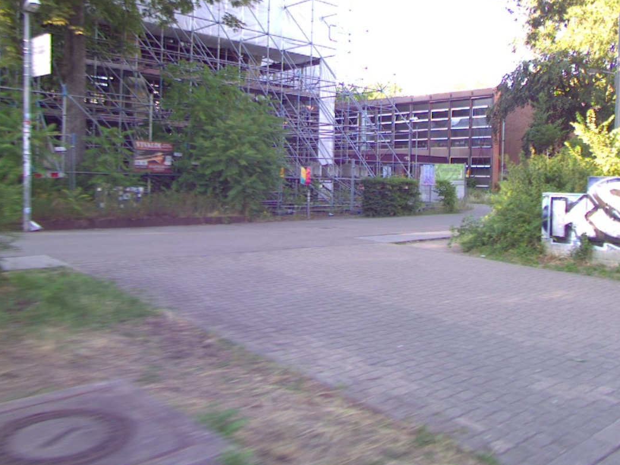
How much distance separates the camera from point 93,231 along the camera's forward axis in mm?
12018

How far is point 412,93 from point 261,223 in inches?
1564

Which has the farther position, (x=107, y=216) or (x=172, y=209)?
(x=172, y=209)

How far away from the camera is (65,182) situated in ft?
50.4

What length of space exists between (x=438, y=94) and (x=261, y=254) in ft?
141

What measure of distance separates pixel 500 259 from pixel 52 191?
9437 mm

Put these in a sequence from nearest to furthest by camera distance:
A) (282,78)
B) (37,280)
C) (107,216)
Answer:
(37,280) < (107,216) < (282,78)

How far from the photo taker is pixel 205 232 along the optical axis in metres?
12.5

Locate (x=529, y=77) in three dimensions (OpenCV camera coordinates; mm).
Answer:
(14204, -9705, 38199)

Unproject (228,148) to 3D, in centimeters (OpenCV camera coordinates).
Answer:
(-220, -217, 1575)

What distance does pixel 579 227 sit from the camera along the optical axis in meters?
10.8

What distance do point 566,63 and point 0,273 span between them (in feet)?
121

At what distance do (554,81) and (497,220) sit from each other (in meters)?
31.1

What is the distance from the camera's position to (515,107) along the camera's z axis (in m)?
40.8

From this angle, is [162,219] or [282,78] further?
[282,78]

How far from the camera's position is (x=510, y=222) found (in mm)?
11473

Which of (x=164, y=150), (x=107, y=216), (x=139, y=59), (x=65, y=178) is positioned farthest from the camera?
(x=139, y=59)

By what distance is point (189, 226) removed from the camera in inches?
544

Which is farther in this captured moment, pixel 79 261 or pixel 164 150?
pixel 164 150

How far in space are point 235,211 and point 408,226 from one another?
467 centimetres

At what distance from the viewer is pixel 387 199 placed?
806 inches

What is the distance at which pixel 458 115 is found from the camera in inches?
1913

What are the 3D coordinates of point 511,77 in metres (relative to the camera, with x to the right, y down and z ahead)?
(13.70, -10.23, 40.15)
